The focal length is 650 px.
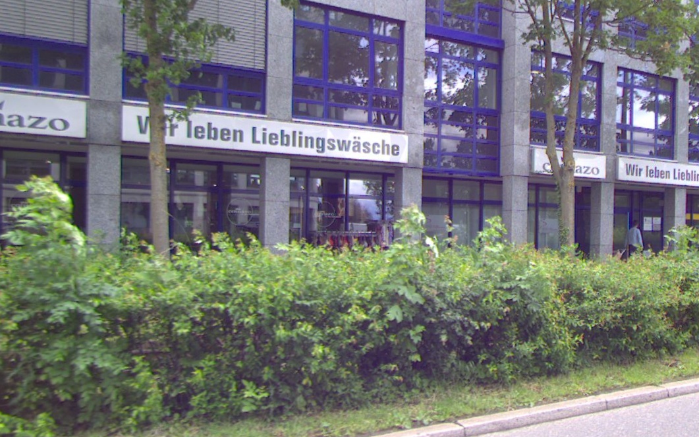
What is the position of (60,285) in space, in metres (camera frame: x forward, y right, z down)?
(4.56, -1.94, 0.43)

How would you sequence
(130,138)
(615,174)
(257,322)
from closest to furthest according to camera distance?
(257,322) → (130,138) → (615,174)

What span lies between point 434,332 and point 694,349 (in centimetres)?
394

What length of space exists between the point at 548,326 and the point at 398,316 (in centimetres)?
174

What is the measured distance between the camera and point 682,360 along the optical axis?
23.0 feet

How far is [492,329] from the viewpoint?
252 inches

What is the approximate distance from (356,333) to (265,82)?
10.9 m

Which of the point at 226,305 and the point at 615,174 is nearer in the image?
the point at 226,305

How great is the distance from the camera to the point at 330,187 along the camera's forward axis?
71.0 feet

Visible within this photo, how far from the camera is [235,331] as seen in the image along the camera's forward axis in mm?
5041

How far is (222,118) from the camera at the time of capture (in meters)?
14.8

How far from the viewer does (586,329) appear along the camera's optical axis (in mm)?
6948

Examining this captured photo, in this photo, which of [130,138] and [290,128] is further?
[290,128]

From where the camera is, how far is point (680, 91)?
2232 centimetres

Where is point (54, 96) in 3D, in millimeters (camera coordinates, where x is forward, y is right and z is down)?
(13474, -5806, -2317)

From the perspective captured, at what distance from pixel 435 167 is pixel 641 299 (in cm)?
1184

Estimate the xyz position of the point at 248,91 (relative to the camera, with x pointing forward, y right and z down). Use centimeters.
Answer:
(1538, -231, -284)

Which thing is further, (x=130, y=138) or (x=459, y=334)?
(x=130, y=138)

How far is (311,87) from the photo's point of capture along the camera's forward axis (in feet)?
53.2

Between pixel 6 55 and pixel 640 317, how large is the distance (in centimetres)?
1249

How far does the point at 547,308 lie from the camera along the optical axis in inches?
261

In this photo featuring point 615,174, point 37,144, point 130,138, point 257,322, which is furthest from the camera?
point 615,174

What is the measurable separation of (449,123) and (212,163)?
6659 millimetres
